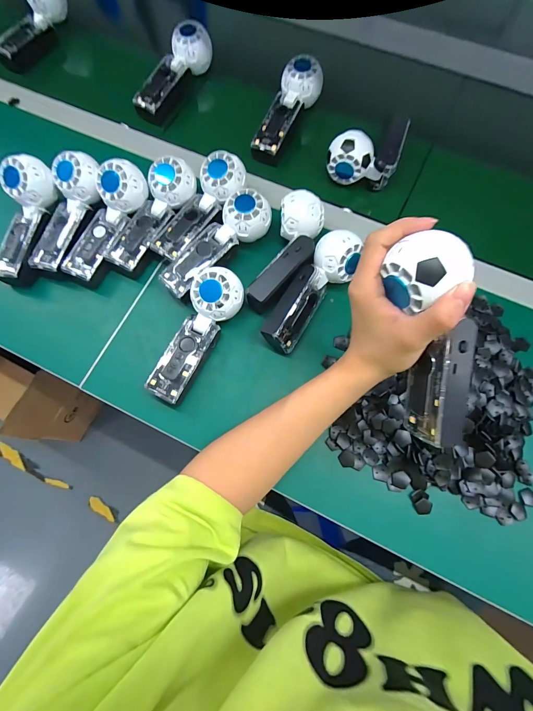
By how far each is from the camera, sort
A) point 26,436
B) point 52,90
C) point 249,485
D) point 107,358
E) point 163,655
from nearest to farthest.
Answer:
1. point 163,655
2. point 249,485
3. point 107,358
4. point 52,90
5. point 26,436

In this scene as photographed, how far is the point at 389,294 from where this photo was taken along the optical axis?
0.254 metres

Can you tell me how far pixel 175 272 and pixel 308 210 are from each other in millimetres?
185

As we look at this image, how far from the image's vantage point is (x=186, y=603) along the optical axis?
23.6cm

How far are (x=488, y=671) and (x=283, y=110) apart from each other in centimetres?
69.9

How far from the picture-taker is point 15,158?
15.75 inches

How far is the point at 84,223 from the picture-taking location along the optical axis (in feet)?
1.388

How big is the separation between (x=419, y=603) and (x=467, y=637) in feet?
0.214

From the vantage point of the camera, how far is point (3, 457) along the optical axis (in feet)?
3.481

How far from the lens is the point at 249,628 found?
29.1 centimetres

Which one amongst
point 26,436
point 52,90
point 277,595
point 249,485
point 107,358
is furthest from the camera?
point 26,436

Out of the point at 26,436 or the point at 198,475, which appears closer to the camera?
the point at 198,475

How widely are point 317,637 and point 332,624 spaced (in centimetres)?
4.1

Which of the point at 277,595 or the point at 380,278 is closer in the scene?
the point at 380,278

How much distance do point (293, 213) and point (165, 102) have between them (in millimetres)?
336

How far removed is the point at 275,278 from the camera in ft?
1.266

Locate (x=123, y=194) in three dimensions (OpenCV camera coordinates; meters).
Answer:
(-0.183, -0.207, 0.407)

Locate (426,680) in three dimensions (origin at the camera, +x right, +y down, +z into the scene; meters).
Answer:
(0.136, 0.276, 0.269)

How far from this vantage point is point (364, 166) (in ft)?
1.443

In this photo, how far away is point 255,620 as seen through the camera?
304mm

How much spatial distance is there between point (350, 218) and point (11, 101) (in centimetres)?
59.1

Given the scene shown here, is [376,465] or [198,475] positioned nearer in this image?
[198,475]

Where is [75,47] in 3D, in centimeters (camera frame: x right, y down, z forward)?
(-36.3, -58.3, 60.1)
